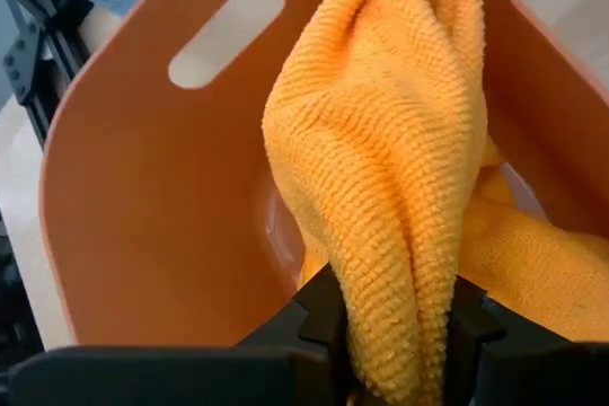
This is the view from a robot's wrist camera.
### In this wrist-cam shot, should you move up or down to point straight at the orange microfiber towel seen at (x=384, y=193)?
Up.

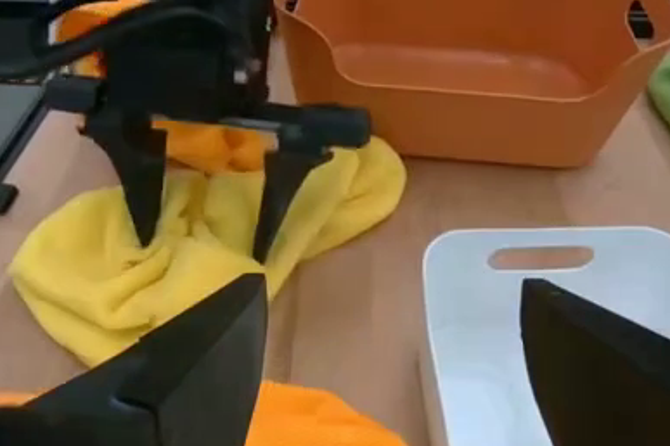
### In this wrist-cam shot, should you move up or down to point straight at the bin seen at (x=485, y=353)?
Down.

